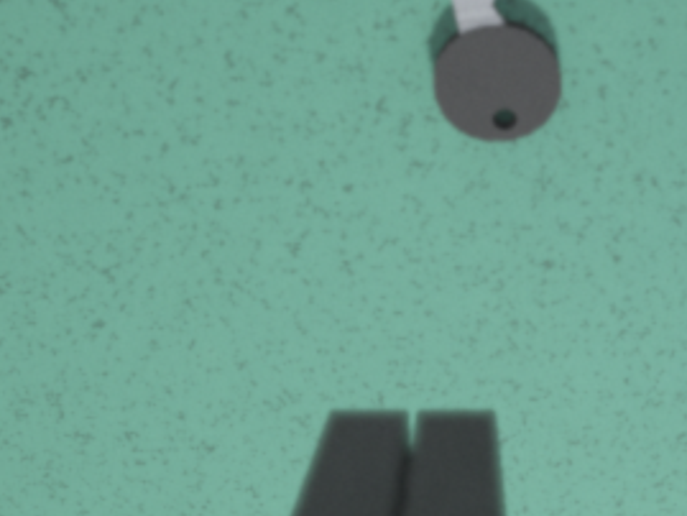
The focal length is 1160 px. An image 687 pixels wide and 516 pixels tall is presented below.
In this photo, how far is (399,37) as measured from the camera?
0.184 m

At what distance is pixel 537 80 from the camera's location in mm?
182

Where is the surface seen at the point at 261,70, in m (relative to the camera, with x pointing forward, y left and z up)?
(0.190, 0.013, 0.030)

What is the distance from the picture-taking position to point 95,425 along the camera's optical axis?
23.9 cm

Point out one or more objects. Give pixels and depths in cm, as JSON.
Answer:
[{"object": "key", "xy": [486, 39], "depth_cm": 17.9}]

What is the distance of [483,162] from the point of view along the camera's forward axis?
19.5 centimetres

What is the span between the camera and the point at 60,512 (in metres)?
0.254

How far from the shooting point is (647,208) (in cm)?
19.6

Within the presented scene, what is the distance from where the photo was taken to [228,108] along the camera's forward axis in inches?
7.68

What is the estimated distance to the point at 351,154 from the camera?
0.197 meters
